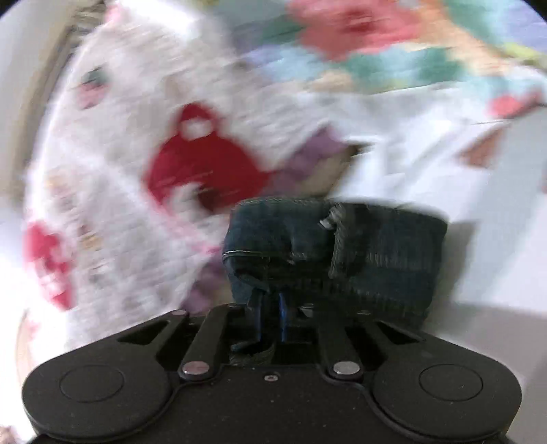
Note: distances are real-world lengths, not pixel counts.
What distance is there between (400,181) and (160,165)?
1.002ft

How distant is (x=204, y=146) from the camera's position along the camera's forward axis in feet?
1.11

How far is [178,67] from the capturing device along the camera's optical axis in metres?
0.29

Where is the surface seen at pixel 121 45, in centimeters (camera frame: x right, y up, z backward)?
(-22.2, 28.7, -25.0)

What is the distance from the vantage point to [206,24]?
251 mm

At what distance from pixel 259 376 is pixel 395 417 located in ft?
0.11

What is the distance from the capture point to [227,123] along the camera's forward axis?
0.34m

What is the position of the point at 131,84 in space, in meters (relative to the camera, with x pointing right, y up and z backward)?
(-0.200, 0.221, -0.279)

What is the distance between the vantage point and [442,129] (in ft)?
0.64

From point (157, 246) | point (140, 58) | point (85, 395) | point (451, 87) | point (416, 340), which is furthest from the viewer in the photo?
point (157, 246)

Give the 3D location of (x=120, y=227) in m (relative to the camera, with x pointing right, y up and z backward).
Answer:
(-0.259, 0.016, -0.388)

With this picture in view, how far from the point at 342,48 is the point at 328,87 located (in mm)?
58

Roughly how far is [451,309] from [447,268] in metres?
0.03

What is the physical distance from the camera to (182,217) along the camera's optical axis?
357mm

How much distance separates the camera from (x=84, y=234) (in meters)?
0.38

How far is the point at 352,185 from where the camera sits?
0.28 meters

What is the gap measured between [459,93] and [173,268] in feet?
1.64

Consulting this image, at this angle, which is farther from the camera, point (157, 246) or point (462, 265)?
point (157, 246)

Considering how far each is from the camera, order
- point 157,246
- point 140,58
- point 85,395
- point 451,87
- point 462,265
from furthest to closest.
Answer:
point 157,246 > point 140,58 > point 451,87 > point 462,265 > point 85,395

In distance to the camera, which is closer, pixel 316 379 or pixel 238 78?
pixel 316 379

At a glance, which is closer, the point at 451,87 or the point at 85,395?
the point at 85,395

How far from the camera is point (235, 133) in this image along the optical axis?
349 millimetres

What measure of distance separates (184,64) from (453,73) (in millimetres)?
343
